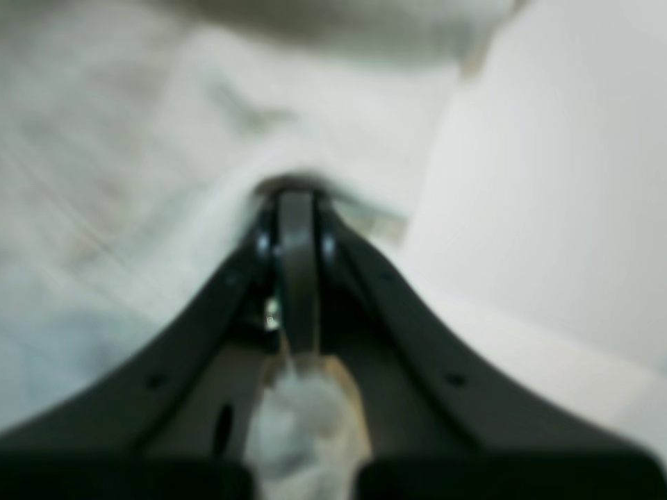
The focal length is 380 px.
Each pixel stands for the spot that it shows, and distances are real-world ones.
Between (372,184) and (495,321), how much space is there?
70mm

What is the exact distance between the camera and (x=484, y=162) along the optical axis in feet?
0.397

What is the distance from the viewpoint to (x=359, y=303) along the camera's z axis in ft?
0.270

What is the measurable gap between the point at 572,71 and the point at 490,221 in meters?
0.050

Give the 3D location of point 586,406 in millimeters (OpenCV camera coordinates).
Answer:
(109, 68, 171)

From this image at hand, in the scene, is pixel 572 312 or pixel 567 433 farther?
pixel 572 312

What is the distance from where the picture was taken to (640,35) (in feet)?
0.396

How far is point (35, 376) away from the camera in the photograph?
0.105m

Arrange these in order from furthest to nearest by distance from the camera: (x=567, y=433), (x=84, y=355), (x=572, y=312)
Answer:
(x=572, y=312) > (x=84, y=355) > (x=567, y=433)

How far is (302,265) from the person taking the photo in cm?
9.2

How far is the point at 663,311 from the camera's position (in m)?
0.164

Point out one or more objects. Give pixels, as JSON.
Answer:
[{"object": "t-shirt", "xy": [71, 174]}]

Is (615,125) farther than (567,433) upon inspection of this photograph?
Yes

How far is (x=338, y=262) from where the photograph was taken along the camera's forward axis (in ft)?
0.302

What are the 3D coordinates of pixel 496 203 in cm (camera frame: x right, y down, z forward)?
(5.2, -1.5, 12.7)

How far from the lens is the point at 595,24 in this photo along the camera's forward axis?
11.5cm

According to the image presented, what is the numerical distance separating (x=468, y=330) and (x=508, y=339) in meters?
0.018

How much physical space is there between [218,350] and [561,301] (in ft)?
0.436
